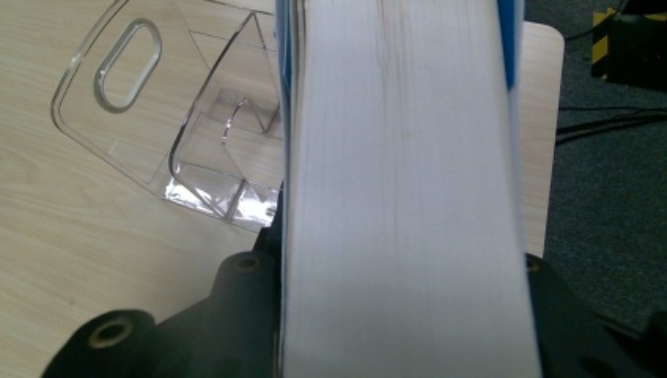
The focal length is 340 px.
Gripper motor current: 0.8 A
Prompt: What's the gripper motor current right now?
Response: 0.8 A

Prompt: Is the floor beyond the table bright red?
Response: No, it's dark grey.

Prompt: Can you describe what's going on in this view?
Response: A thick book is held in the dark gripper, with its pale page edges facing the camera. Behind it, a clear plastic holder sits on a light wood-look table. To the right there is a dark floor with black cables and something with yellow and black stripes.

Prompt: How far is the white page block at x=401, y=188 from where the picture was taken? Roughly is fine.
Response: 3 inches

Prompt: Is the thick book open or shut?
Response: It's shut.

